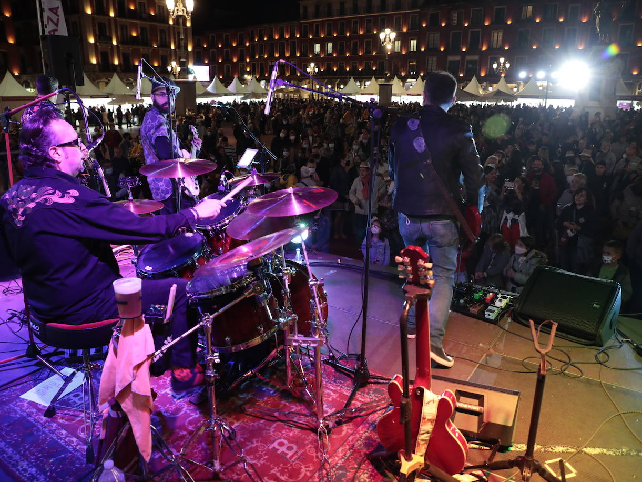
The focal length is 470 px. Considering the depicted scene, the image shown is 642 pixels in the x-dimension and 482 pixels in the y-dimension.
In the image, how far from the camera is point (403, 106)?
19.6m

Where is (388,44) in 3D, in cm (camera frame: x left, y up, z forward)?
(-317, 914, 2172)

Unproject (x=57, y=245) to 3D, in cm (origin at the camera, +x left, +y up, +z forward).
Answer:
(132, -3, 239)

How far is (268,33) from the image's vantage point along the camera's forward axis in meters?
67.4

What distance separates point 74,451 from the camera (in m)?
2.79

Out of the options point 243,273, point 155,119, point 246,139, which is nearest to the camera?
point 243,273

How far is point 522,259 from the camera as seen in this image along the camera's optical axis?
16.5 ft

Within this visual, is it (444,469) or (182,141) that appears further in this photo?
(182,141)

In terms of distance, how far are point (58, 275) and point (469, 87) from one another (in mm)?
20588

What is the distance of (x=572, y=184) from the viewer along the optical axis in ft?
19.8

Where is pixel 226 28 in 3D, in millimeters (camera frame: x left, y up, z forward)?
(14358, 32271, 71648)

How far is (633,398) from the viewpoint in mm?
3154

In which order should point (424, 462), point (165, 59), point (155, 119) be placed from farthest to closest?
point (165, 59), point (155, 119), point (424, 462)

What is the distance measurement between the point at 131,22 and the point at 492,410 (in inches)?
2312

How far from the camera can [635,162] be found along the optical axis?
836 centimetres

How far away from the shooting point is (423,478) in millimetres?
2433

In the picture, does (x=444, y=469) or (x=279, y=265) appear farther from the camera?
(x=279, y=265)

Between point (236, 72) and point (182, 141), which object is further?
point (236, 72)

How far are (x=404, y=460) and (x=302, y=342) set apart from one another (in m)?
0.91

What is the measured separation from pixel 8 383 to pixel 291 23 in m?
68.4

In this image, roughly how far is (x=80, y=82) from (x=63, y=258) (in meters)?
5.06

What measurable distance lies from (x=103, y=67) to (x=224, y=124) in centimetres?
2286

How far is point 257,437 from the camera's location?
286 centimetres
